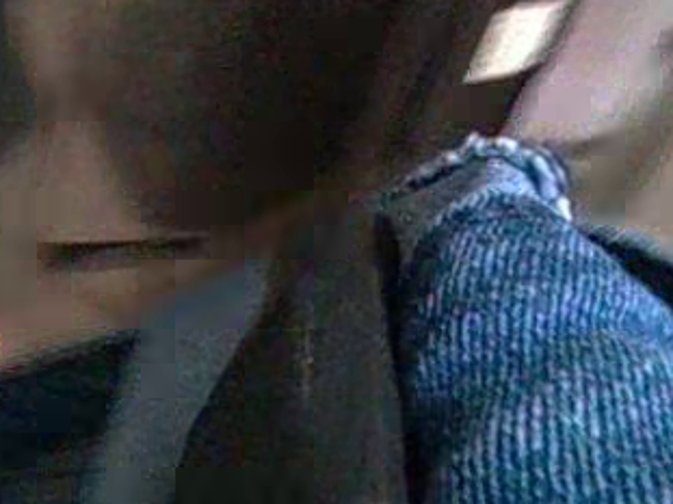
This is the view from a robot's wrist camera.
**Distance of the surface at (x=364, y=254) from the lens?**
3.2 inches.

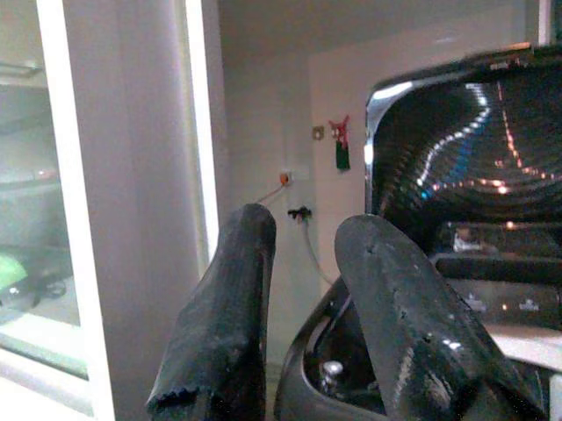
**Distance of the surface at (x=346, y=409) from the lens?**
15.5 inches.

